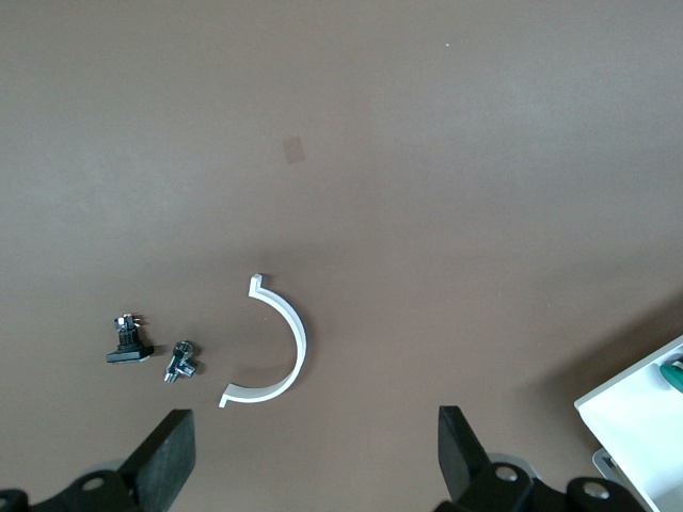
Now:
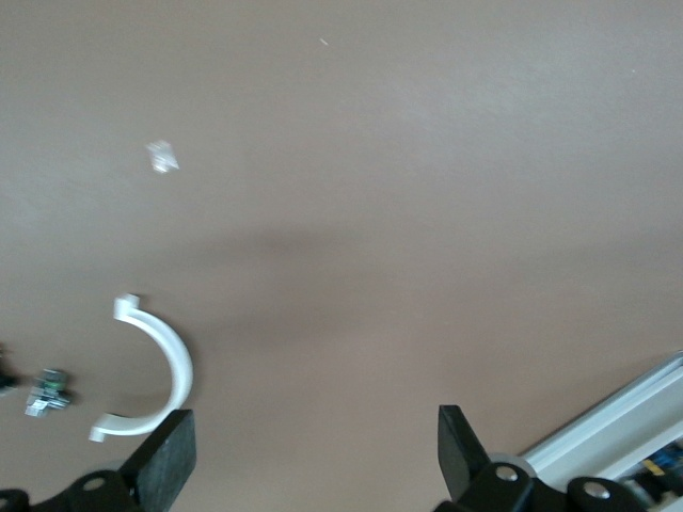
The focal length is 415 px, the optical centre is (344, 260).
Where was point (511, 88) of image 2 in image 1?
[623, 83]
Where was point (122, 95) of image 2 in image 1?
[261, 94]
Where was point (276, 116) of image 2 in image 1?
[400, 112]
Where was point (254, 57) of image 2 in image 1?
[382, 59]
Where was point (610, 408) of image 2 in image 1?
out of view
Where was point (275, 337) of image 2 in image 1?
[387, 316]
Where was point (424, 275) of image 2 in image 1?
[530, 260]
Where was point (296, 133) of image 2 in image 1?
[417, 128]
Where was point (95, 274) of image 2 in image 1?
[226, 255]
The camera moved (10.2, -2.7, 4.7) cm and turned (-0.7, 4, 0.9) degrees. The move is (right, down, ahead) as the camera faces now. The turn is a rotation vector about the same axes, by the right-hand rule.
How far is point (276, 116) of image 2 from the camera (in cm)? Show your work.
Same point in image 1: (400, 112)
Lens distortion: small
With the camera's turn undone = (400, 112) rotated by (0.7, -4, -0.9) degrees = (369, 107)
Parallax in x = 369 - 276 = 93 px
Pixels from centre = 369 - 344 = 25 px
Depth = (focal length * move right - pixels from centre * move ahead) / parallax = (415 * 10.2 - 25 * 4.7) / 93 = (4233 - 117.5) / 93 = 4115.5 / 93 = 44.3 cm
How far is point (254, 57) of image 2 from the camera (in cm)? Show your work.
Same point in image 1: (382, 59)
Lens distortion: small
With the camera's turn undone = (382, 59) rotated by (0.7, -4, -0.9) degrees = (350, 53)
Parallax in x = 350 - 254 = 96 px
Pixels from centre = 350 - 344 = 6 px
Depth = (focal length * move right - pixels from centre * move ahead) / parallax = (415 * 10.2 - 6 * 4.7) / 96 = (4233 - 28.2) / 96 = 4204.8 / 96 = 43.8 cm
